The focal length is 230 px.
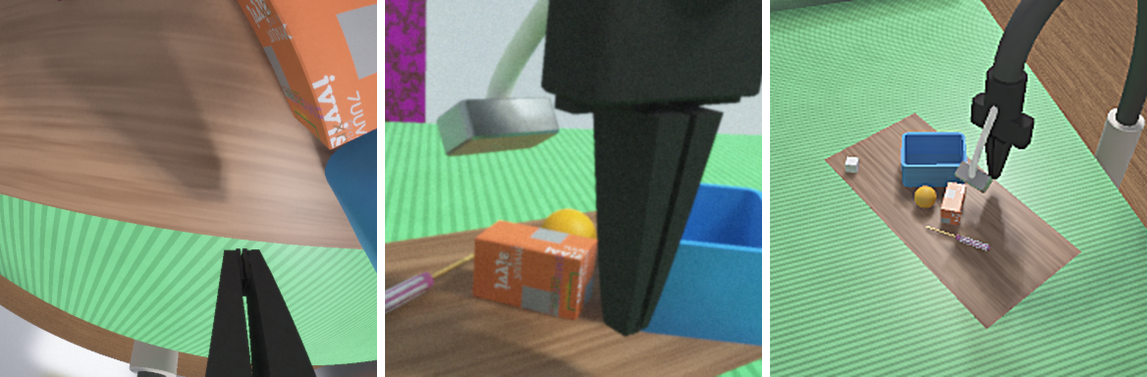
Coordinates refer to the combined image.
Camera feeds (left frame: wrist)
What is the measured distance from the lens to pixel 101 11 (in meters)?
0.086

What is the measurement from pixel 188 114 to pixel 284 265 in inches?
5.30

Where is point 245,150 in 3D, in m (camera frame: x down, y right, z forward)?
(-0.020, 0.030, 0.120)

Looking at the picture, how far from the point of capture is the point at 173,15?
3.41 inches

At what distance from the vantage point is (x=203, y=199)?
139 mm

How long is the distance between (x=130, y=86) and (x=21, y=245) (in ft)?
0.626

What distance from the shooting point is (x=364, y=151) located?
95 millimetres

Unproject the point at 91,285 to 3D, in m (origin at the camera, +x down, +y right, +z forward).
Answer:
(0.095, -0.097, 0.207)

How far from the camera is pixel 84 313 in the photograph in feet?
0.822

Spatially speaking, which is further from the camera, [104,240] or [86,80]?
[104,240]

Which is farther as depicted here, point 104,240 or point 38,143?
point 104,240

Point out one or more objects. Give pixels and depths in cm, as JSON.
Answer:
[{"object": "box", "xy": [331, 64], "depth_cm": 5.5}]

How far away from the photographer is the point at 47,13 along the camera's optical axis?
3.35 inches

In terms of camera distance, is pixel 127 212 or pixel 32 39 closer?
pixel 32 39

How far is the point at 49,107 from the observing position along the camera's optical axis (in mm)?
115

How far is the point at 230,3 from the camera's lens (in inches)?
3.20

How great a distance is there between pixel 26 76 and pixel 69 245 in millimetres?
133

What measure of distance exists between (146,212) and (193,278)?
0.242 feet
